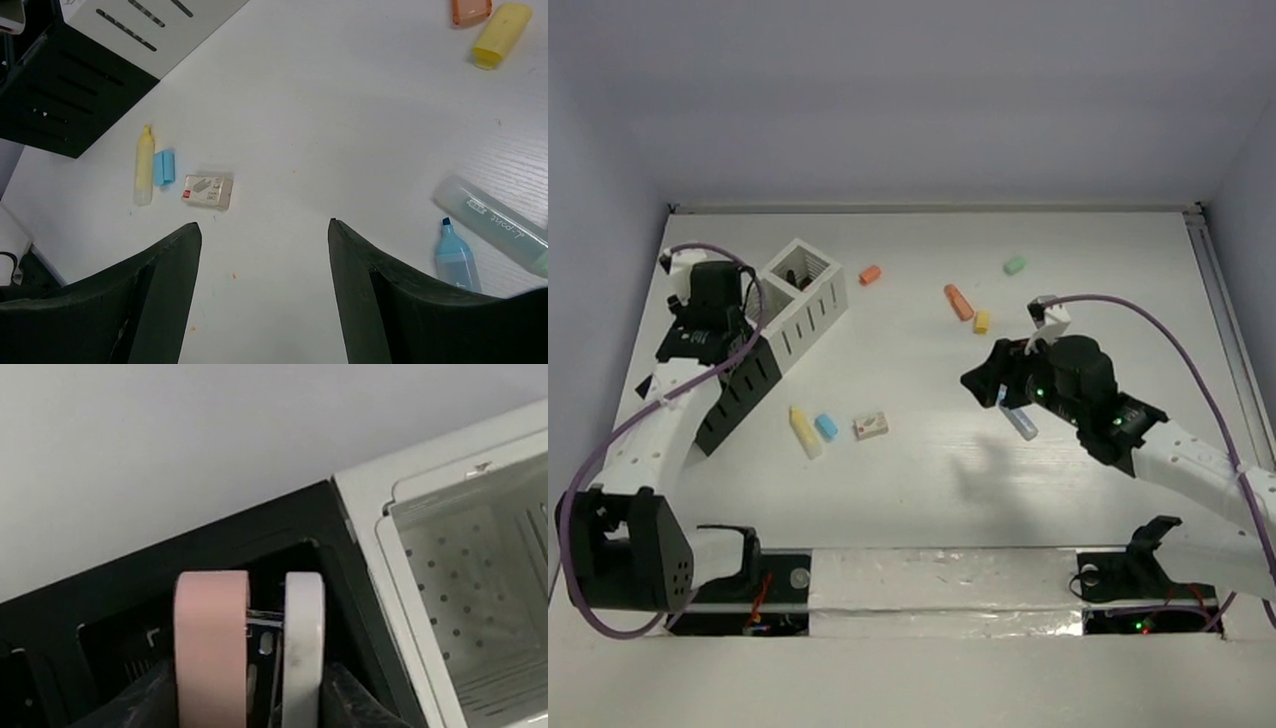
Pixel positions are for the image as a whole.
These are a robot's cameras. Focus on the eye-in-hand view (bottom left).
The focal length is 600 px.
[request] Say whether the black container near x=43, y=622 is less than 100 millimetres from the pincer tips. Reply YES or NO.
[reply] YES
